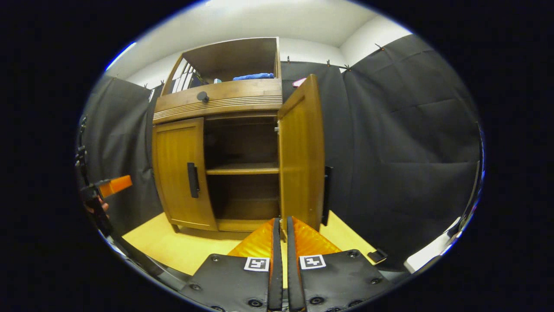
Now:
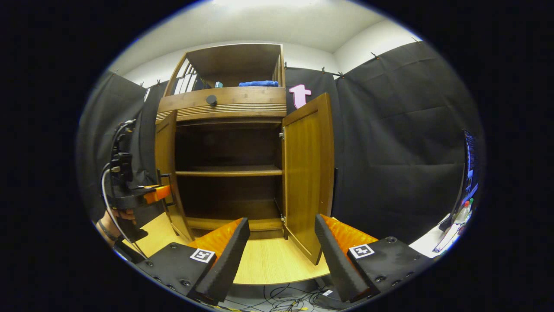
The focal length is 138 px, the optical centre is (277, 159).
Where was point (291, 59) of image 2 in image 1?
[294, 54]
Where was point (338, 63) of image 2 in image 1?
[345, 56]
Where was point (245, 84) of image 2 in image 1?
[239, 78]
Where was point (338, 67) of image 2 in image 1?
[344, 61]
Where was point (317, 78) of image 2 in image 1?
[323, 71]
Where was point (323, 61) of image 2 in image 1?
[329, 55]
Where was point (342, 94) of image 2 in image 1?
[350, 87]
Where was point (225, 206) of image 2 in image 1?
[227, 204]
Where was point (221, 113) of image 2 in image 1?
[214, 109]
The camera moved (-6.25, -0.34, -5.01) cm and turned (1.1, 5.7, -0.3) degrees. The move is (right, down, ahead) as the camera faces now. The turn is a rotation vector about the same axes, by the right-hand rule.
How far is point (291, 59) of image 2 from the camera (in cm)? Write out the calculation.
Match in image 1: (294, 54)
Lens distortion: too large to triangulate
Depth by eye ≈ 106.7 cm
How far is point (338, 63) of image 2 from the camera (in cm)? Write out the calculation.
Match in image 1: (345, 56)
Lens distortion: too large to triangulate
Depth by eye ≈ 120.0 cm
